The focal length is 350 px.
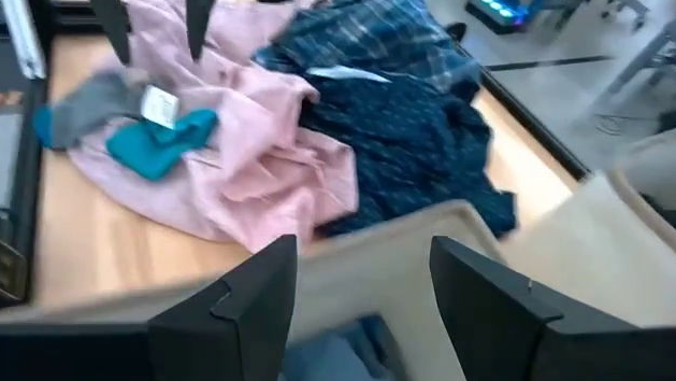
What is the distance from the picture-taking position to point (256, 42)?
558 mm

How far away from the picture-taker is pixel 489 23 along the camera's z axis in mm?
2941

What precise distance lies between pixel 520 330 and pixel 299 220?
0.940 ft

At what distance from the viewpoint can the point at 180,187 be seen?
0.377 m

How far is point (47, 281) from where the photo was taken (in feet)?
1.028

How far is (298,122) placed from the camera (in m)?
0.417

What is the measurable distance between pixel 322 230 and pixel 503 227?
240 millimetres

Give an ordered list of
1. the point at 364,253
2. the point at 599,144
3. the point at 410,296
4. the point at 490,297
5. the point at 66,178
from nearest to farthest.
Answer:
the point at 490,297, the point at 364,253, the point at 410,296, the point at 66,178, the point at 599,144

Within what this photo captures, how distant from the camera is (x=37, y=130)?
400 millimetres

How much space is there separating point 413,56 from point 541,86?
2.476m

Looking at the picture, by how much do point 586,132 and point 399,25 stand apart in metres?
2.312

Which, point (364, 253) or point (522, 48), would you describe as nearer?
point (364, 253)

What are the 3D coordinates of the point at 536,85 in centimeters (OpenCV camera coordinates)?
(141.6, -74.7, 247.8)

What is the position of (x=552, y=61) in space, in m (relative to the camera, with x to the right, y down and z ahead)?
(1.715, -1.025, 2.771)

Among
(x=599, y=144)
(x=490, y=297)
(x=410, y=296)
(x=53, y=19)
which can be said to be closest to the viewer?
(x=490, y=297)

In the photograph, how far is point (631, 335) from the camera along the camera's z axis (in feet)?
0.144

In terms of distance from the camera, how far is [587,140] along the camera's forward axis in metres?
2.171

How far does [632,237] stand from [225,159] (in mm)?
352

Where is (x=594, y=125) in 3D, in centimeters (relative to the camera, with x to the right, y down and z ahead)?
(170.3, -43.1, 230.4)

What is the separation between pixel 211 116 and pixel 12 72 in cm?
30.6

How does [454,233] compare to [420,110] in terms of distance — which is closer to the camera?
[454,233]

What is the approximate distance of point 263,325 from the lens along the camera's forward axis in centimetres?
7.0
